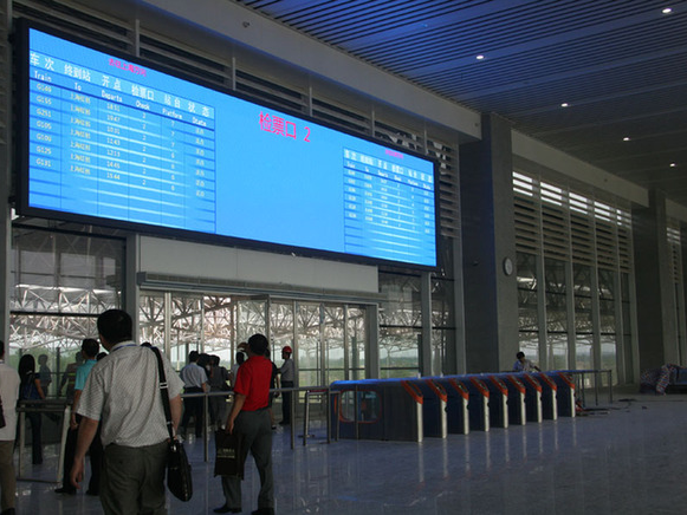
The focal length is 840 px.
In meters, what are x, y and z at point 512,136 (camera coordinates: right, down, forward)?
(4.07, -2.92, 20.13)

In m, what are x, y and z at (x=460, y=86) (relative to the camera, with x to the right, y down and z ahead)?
(2.35, -3.44, 16.82)

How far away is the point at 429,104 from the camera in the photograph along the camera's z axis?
1712 centimetres

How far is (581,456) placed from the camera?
8.81 meters

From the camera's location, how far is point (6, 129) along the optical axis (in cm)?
981

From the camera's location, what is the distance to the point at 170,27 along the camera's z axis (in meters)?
12.1

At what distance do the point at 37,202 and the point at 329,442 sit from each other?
15.4 ft

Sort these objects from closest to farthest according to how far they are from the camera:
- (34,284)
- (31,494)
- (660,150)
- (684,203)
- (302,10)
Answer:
(31,494) → (34,284) → (302,10) → (660,150) → (684,203)

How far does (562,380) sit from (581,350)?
988 centimetres

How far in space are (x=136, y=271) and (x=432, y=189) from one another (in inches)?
285

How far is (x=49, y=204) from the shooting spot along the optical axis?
9.82 m

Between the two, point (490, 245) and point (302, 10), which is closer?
point (302, 10)

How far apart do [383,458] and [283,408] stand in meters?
5.32

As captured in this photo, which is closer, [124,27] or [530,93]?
[124,27]

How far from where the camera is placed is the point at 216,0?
12319mm

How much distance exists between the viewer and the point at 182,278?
12000mm

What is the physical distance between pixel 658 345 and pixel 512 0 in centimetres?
1799

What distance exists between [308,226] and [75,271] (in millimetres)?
3976

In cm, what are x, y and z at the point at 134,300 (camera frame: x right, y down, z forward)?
(-286, 59, 1146)

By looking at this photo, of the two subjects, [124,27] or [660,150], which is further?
[660,150]

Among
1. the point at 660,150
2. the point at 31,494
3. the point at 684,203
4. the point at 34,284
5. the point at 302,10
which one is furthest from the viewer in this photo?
the point at 684,203

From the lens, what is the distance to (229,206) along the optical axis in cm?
1226

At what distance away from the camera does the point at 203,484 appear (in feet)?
24.4
